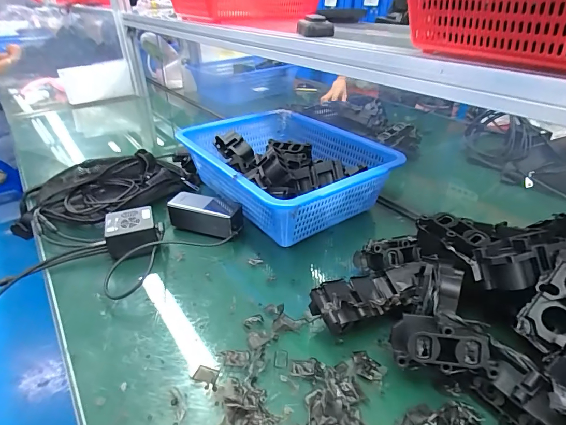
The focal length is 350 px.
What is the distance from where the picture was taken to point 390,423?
0.36 m

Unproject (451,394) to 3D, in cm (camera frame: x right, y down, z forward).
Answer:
(18.5, 20.0, 38.7)

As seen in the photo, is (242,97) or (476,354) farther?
(242,97)

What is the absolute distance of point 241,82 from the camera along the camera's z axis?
62.55 inches

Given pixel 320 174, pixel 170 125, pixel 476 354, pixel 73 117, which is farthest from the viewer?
pixel 170 125

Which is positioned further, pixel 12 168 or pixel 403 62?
pixel 12 168

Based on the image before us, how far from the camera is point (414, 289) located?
1.505 feet

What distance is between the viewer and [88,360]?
1.386ft

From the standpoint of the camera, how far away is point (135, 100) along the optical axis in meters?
1.59

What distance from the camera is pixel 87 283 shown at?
537mm

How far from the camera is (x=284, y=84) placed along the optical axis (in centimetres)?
149.3

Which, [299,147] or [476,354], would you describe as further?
[299,147]

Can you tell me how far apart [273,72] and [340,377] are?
4.284 feet

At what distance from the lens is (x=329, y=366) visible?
41.4 cm

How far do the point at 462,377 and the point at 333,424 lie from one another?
15.9 cm

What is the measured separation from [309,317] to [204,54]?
1507 mm

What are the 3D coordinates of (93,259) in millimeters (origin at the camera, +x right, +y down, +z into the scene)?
(-315, 79, 582)

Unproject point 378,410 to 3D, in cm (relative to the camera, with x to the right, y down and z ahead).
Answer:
(10.2, 21.0, 37.3)

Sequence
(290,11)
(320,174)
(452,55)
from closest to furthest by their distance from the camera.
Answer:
(452,55)
(320,174)
(290,11)

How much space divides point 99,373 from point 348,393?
28.6cm

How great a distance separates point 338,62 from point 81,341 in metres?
0.53

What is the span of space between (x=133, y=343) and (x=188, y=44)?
5.121 feet

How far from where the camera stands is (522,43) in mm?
336
